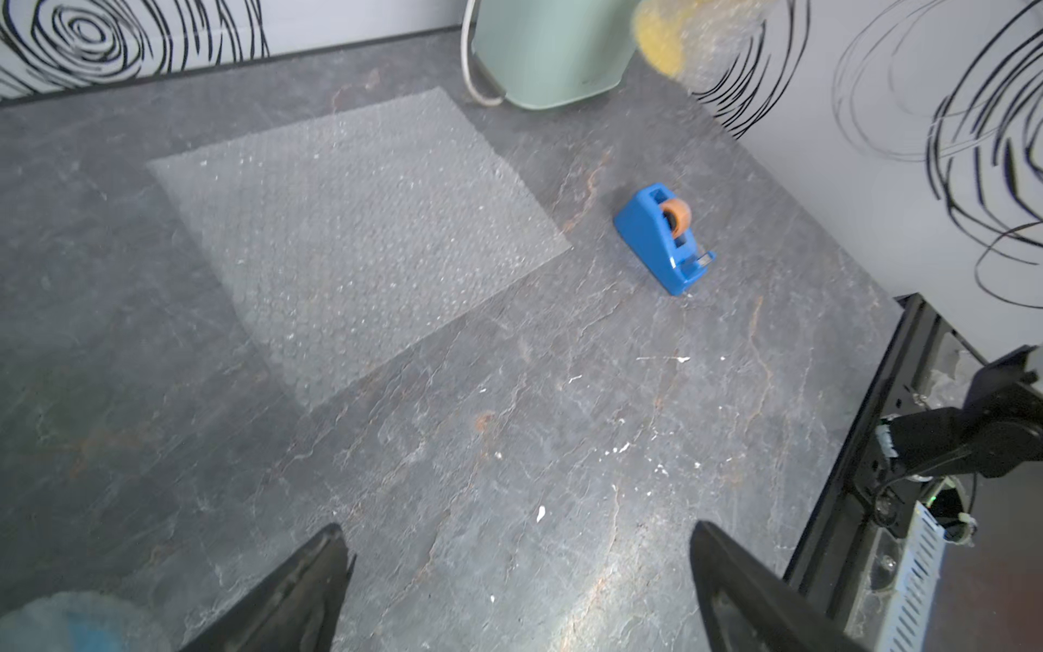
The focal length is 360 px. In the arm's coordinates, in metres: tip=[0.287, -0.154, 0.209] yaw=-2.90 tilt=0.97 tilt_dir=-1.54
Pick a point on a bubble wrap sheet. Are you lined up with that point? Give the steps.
Bubble wrap sheet: at (364, 220)
Spot straight below the gripper: (439, 532)
Error right in the image ~ -0.095 m
Error up in the image ~ 0.248 m
Image right, in the arm's axes = (cos(yaw), sin(yaw)) = (cos(-2.90), sin(-2.90)) = (-0.971, -0.239)
Image up, in the arm's axes = (-sin(yaw), cos(yaw)) = (0.239, -0.971)
Move = error right * image right + error up * image up = -0.095 * (-0.971, -0.239) + 0.248 * (0.239, -0.971) = (0.152, -0.218) m
Target = tip + move = (0.287, -0.154) + (0.152, -0.218) = (0.439, -0.372) m
Length of the move = sqrt(0.152**2 + (-0.218)**2) = 0.266 m
Lined up (within 0.02 m)? 0.266 >= 0.02, so no
